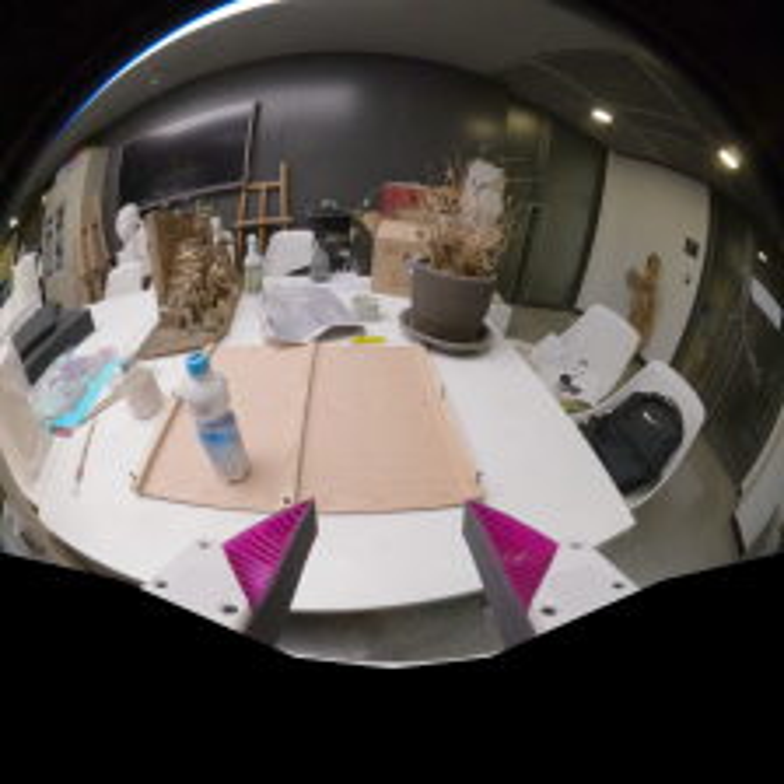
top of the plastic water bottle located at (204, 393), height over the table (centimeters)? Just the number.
20.8
